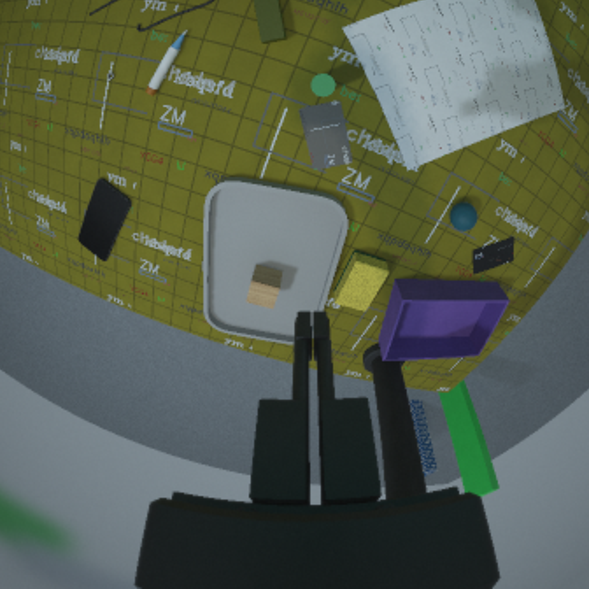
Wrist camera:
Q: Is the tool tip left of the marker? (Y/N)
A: N
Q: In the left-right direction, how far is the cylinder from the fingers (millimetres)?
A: About 14 mm right, I think.
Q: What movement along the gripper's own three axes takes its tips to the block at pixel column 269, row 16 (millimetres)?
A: It needs 46 mm left, 193 mm up and 272 mm forward.
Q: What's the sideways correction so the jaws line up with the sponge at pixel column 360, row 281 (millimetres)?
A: Approximately 75 mm right.
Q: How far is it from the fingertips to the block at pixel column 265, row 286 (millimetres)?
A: Close to 310 mm.
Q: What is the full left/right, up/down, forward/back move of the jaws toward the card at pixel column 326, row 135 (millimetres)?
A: Travel 22 mm right, 38 mm up and 293 mm forward.
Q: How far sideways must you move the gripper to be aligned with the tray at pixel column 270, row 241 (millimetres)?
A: Maybe 59 mm left.
